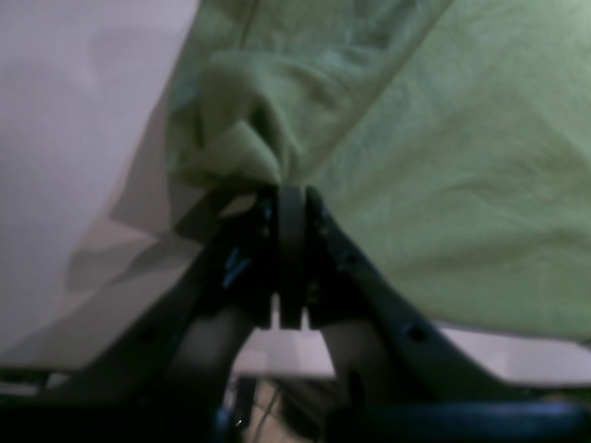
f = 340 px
Input: If I'm looking through this camera, how far away is point <378, 174> in cm? Round it.
Output: about 16 cm
Input: camera to point <23, 59> distance pls
In cm, please. Round it.
Output: about 11 cm
Input: depth of point <412, 104>
In cm, please. Round it.
Output: about 18 cm
Input: Let me know whether point <63, 103> is farther from the camera than 17 cm. (yes/no)
Output: no
Input: please estimate depth for point <23, 280>
In cm, please. Round it.
Output: about 10 cm
Input: Which is closest to the camera between point <46, 353> and point <314, 356>?
Output: point <46, 353>
Input: How far is point <23, 59> located from point <314, 356> in cm? Round it.
Output: about 15 cm
